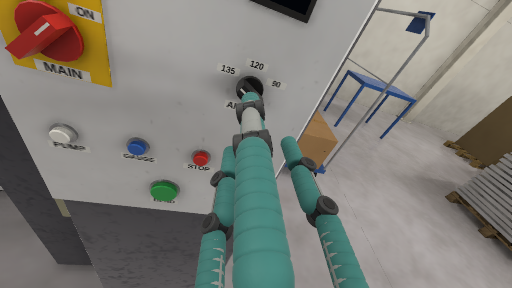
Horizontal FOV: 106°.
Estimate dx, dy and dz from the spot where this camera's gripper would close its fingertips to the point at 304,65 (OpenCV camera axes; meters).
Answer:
(0.056, -0.089, 0.052)

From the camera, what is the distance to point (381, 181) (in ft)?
8.47

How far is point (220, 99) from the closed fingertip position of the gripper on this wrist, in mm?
101

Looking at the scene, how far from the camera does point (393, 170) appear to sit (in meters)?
2.93

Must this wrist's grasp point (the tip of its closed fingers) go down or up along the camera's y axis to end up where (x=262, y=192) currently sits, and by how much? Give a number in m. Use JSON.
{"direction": "down", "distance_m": 0.019}

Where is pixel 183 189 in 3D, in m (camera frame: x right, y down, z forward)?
(-0.133, 0.083, 0.354)

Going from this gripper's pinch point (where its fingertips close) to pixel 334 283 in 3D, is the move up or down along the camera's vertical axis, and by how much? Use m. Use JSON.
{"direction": "down", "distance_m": 0.072}

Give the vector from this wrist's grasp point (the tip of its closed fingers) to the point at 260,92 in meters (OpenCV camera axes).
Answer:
(0.004, -0.060, 0.061)

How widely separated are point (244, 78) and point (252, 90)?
18 mm

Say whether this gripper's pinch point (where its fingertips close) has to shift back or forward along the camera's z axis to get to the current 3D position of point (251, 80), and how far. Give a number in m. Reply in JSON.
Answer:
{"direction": "forward", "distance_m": 0.050}

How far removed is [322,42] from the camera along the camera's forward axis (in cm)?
21.4

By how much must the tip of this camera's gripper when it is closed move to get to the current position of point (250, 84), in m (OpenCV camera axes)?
(-0.008, -0.067, 0.053)

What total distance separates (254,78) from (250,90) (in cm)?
2.1

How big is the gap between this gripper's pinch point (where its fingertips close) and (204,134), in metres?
0.13

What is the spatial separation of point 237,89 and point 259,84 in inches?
1.25

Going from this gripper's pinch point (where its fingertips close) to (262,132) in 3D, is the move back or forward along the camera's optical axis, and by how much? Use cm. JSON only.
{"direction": "back", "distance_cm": 8.5}

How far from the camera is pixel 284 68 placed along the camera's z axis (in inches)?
9.00

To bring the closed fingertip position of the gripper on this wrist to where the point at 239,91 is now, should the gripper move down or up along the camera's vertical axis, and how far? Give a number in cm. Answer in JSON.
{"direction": "up", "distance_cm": 5.4}

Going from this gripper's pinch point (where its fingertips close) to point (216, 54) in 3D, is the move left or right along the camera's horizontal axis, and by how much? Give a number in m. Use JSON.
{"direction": "left", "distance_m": 0.045}

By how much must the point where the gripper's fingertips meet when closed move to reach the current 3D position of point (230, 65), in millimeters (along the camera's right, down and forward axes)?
(-31, -87, 46)
